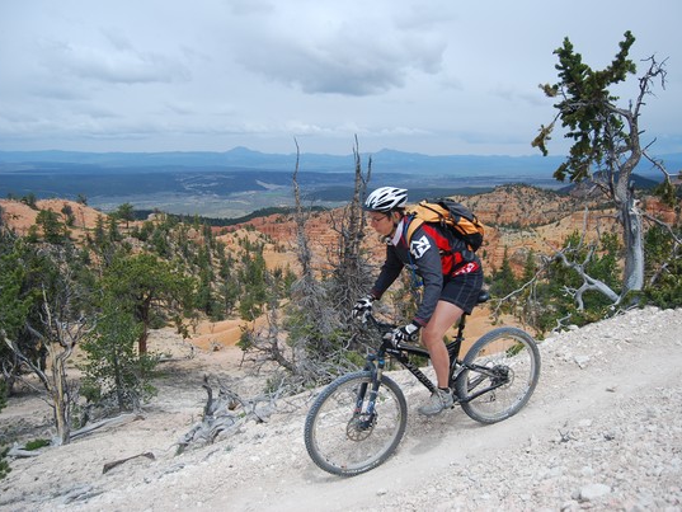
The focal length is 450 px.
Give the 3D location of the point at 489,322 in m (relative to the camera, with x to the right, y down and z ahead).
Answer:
(11.91, 5.30, 35.76)

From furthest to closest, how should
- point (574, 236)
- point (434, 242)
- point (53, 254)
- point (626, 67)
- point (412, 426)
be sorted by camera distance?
point (53, 254)
point (574, 236)
point (626, 67)
point (412, 426)
point (434, 242)

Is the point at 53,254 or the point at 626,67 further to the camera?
the point at 53,254

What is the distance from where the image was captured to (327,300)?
12.2m

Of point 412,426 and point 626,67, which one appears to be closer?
point 412,426

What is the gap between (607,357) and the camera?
20.8 ft

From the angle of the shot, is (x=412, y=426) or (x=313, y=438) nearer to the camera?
(x=313, y=438)

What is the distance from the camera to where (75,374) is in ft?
84.4

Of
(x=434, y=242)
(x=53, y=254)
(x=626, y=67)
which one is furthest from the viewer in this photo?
(x=53, y=254)

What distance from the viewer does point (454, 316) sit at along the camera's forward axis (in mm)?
4365

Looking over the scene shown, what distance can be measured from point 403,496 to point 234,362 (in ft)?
81.2

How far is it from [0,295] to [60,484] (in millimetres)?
4910

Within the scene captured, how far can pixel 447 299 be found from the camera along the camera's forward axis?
4.40 metres

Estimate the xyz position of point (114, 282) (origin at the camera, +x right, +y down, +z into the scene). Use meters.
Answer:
(-11.58, 1.37, 22.89)

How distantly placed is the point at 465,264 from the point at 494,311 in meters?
6.14

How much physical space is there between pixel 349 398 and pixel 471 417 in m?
1.51

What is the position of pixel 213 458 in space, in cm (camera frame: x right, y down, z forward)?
(-156, 249, 550)

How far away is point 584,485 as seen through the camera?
3.27m

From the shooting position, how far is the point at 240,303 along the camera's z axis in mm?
46827

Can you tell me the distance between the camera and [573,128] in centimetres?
1210

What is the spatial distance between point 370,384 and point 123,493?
127 inches

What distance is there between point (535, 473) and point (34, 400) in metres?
25.0

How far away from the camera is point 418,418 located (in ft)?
17.3
